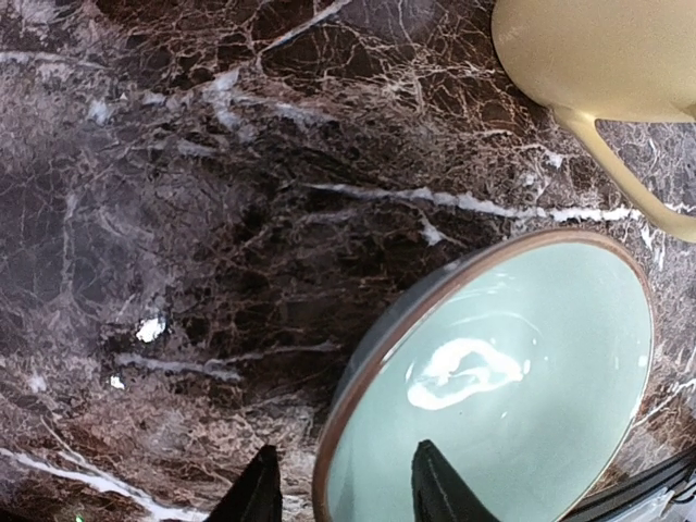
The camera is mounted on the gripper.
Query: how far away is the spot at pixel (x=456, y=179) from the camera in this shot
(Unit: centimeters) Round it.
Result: about 13 cm
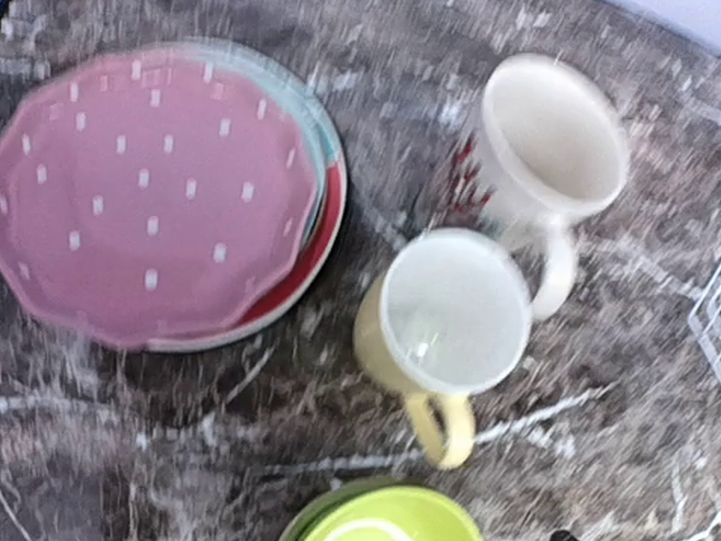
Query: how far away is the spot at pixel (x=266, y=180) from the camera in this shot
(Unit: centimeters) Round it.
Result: about 30 cm
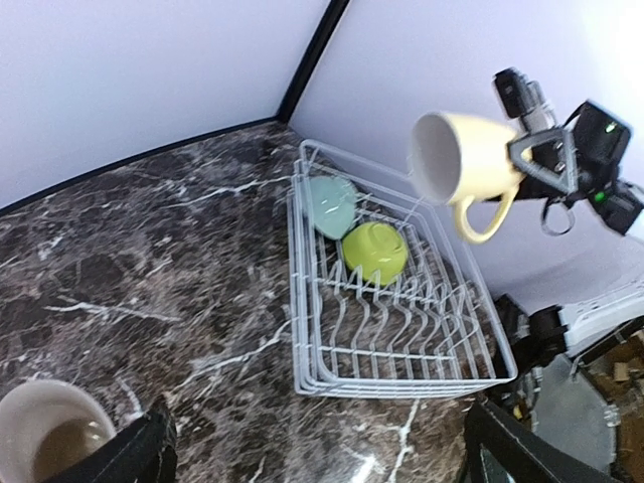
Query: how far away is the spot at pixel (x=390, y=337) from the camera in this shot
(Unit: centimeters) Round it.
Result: about 51 cm
